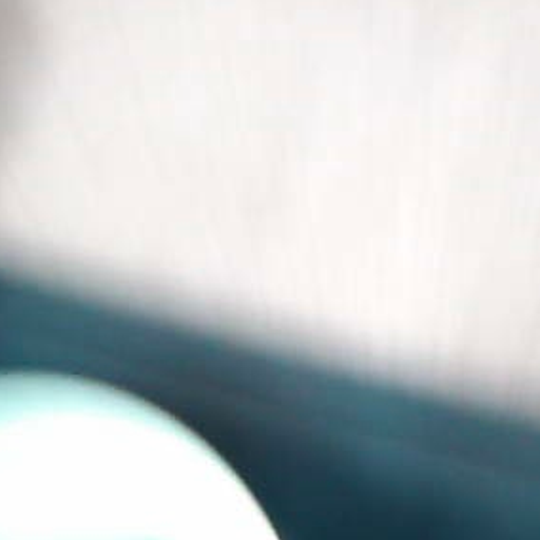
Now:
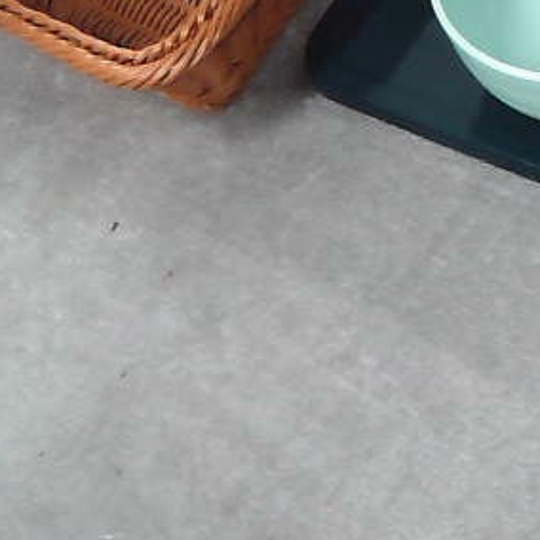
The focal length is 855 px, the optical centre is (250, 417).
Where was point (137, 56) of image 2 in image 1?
out of view
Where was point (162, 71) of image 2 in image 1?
out of view
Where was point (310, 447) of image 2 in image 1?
out of view
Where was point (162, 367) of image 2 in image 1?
out of view
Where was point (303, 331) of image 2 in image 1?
out of view
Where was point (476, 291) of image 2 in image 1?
out of view
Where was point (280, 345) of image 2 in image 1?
out of view
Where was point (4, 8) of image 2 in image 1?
out of view
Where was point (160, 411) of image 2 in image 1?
out of view
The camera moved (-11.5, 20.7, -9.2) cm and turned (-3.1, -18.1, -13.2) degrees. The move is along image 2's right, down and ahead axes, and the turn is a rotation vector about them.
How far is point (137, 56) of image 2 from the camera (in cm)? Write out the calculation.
Match in image 1: out of view, so can't triangulate
Depth by eye ~ 33.7 cm
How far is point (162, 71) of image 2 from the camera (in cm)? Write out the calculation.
Match in image 1: out of view, so can't triangulate
Depth by eye ~ 33.3 cm
